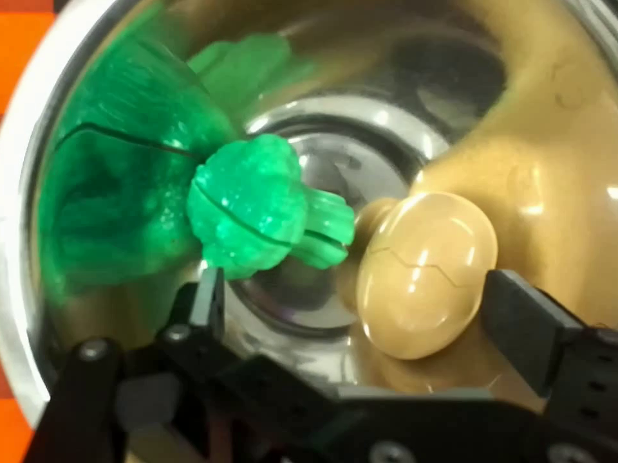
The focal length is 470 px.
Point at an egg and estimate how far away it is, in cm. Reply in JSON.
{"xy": [429, 276], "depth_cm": 16.1}
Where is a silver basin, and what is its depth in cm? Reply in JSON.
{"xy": [7, 225], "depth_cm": 12.9}
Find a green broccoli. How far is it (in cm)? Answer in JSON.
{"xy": [252, 205], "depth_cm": 15.9}
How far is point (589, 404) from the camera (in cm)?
8.7
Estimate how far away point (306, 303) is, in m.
0.198
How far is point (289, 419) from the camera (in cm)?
8.3
